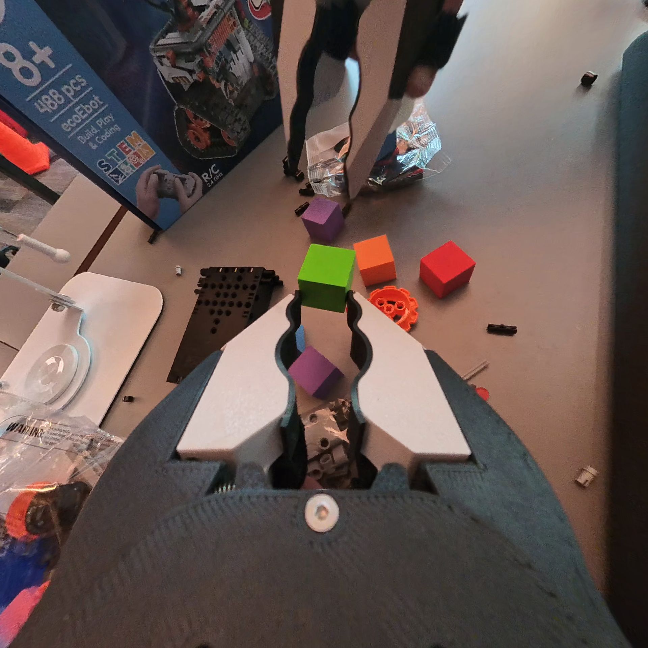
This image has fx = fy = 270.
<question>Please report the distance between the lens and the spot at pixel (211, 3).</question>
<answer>22.6 centimeters.</answer>
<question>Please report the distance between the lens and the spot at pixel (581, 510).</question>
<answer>13.8 centimeters.</answer>
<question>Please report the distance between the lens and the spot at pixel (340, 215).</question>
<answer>24.2 centimeters.</answer>
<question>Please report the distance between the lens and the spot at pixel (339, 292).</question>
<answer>13.5 centimeters.</answer>
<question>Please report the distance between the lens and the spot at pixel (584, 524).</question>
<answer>13.6 centimeters.</answer>
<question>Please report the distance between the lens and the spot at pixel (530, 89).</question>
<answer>25.1 centimeters.</answer>
